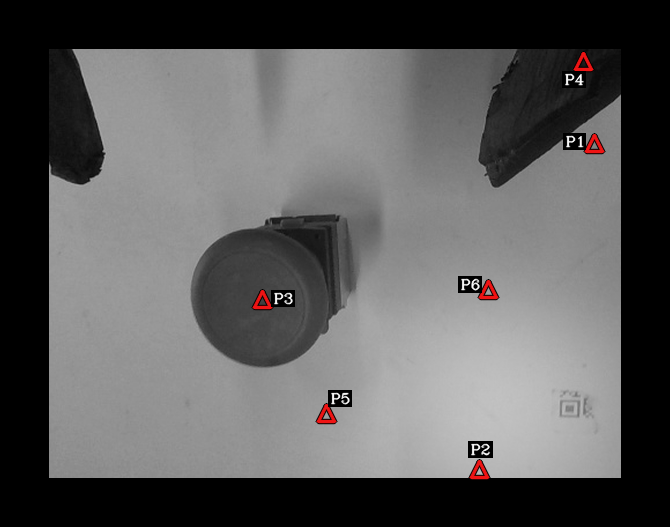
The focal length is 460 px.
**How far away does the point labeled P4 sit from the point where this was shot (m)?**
0.068

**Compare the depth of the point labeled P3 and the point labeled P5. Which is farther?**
point labeled P5

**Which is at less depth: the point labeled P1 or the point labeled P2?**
point labeled P1

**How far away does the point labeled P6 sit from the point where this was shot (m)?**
0.181

